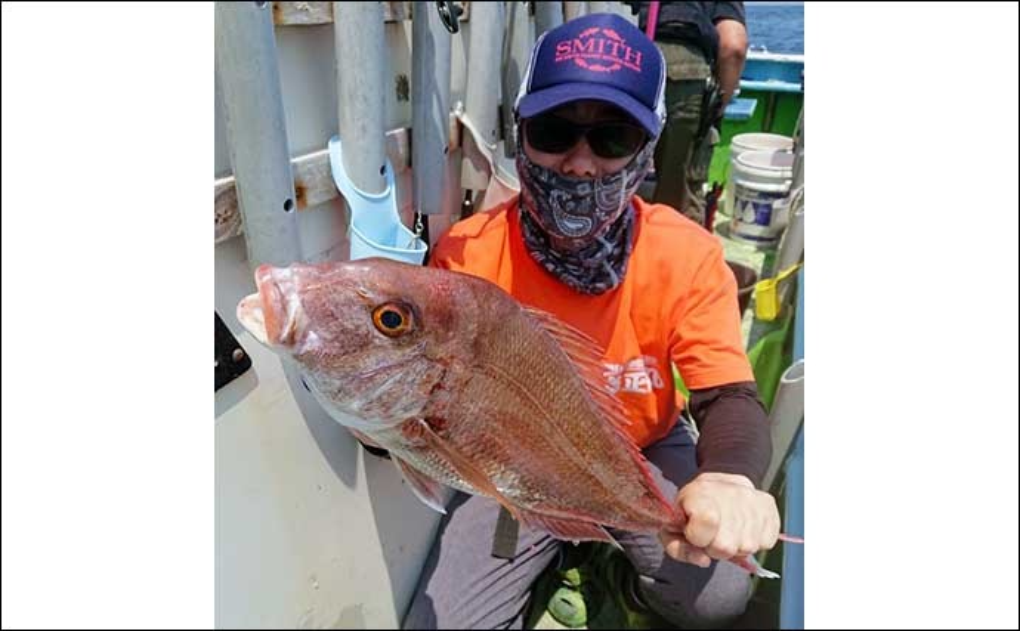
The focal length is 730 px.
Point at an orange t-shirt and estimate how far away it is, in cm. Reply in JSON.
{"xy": [630, 312], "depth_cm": 87.4}
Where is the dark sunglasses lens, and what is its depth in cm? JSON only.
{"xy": [615, 139], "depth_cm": 86.7}
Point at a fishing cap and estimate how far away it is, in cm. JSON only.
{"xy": [596, 70], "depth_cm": 81.7}
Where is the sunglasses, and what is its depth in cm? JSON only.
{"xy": [593, 133], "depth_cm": 85.7}
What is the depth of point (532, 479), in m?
0.844
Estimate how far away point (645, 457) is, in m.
0.885
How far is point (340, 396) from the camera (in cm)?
78.2
